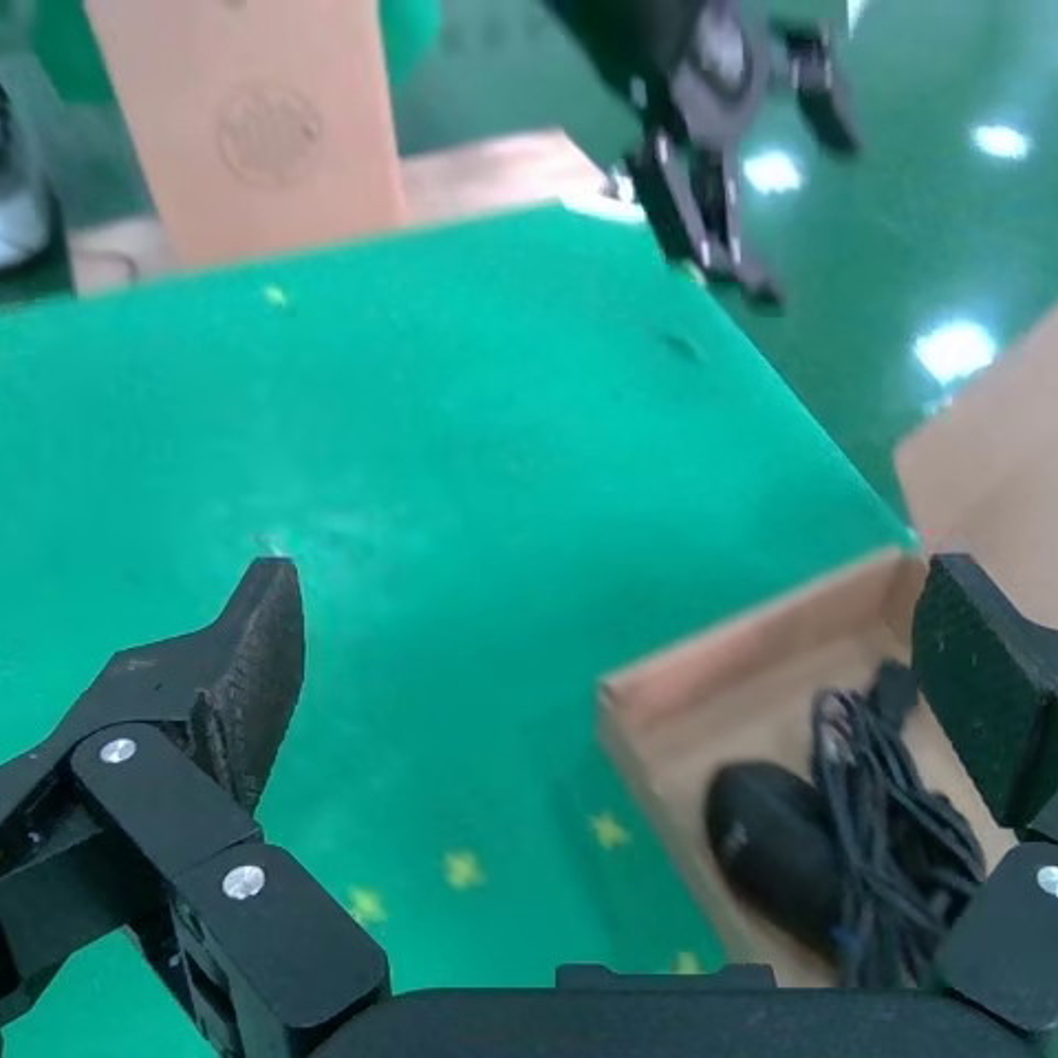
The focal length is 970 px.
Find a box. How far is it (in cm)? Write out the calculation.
Pixel: (252, 87)
Edge pixels: (132, 135), (388, 101)
Size in the image = √((388 − 132)² + (135 − 101)²) = 258 px
True size ≈ 36.1 cm
Distance = focal length × true size / size in the image = 970 × 36.1 / 258 = 135.7 cm
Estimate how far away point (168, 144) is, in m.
1.358
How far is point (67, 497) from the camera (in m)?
0.558
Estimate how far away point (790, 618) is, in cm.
47.6
